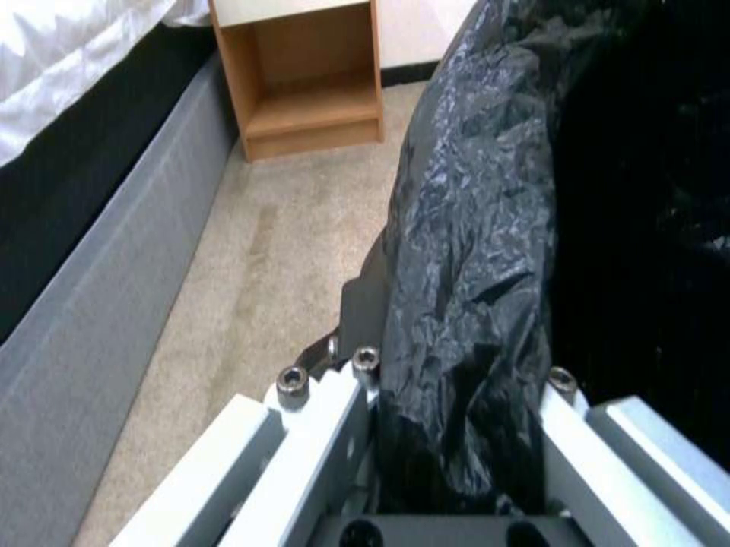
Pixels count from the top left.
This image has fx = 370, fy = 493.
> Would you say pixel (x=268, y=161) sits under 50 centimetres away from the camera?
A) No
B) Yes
A
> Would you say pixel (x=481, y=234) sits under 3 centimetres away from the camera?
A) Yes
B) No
B
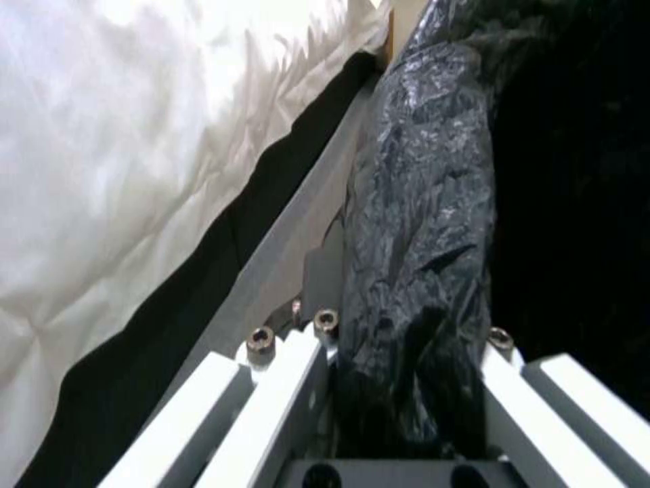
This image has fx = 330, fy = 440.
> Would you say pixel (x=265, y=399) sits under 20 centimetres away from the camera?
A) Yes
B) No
A
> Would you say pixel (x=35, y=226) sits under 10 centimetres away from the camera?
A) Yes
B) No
B
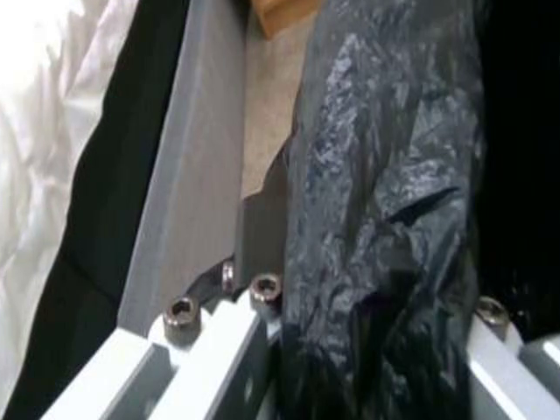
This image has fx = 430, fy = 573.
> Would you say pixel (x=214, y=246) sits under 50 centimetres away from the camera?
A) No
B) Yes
A
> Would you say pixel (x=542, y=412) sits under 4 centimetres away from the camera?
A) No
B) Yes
A
